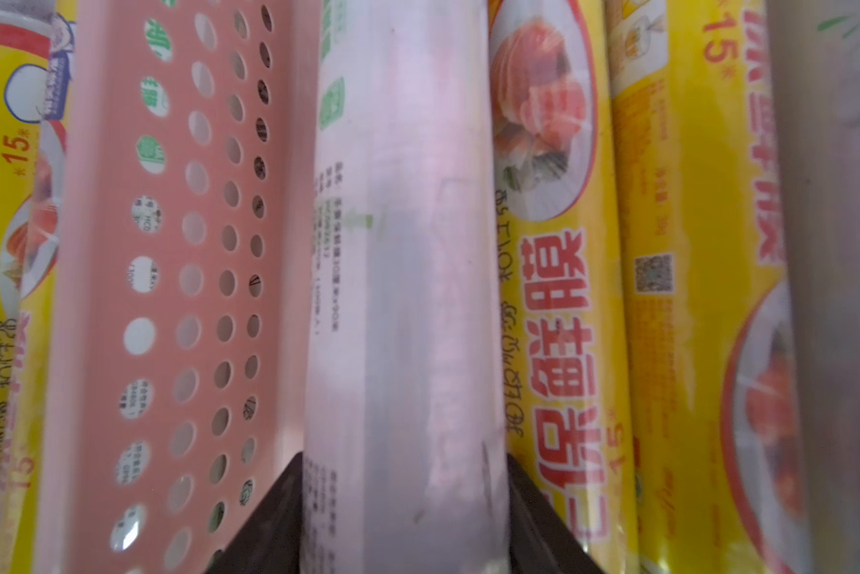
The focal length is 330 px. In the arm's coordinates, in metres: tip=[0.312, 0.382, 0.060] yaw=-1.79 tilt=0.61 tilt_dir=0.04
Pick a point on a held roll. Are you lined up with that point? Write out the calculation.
Held roll: at (401, 253)
Spot straight below the gripper: (399, 476)
Gap right in the picture ≈ 0.006 m
Gap up in the picture ≈ 0.053 m
Picture right, in the arm's axes = (cos(yaw), sin(yaw)) = (cos(-1.79), sin(-1.79)) = (-0.217, -0.976)
Picture up, in the arm's axes = (-sin(yaw), cos(yaw)) = (0.976, -0.217)
Move = gap right * picture right + gap up * picture up = 0.006 * (-0.217, -0.976) + 0.053 * (0.976, -0.217) = (0.050, -0.017) m
New position = tip + move = (0.312, 0.382) + (0.050, -0.017) = (0.362, 0.365) m
Distance to move = sqrt(0.050^2 + (-0.017)^2) = 0.053 m
Lined up (within 0.02 m)? 0.053 >= 0.02, so no
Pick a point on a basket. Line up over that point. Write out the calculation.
Basket: at (102, 331)
Spot straight below the gripper: (399, 476)
Gap right in the picture ≈ -0.068 m
Gap up in the picture ≈ 0.038 m
Picture right, in the arm's axes = (cos(yaw), sin(yaw)) = (cos(-1.79), sin(-1.79)) = (-0.217, -0.976)
Picture up, in the arm's axes = (-sin(yaw), cos(yaw)) = (0.976, -0.217)
Move = gap right * picture right + gap up * picture up = -0.068 * (-0.217, -0.976) + 0.038 * (0.976, -0.217) = (0.052, 0.058) m
New position = tip + move = (0.312, 0.382) + (0.052, 0.058) = (0.364, 0.440) m
Distance to move = sqrt(0.052^2 + 0.058^2) = 0.078 m
Lined up to begin with (within 0.02 m)? 0.078 >= 0.02, so no
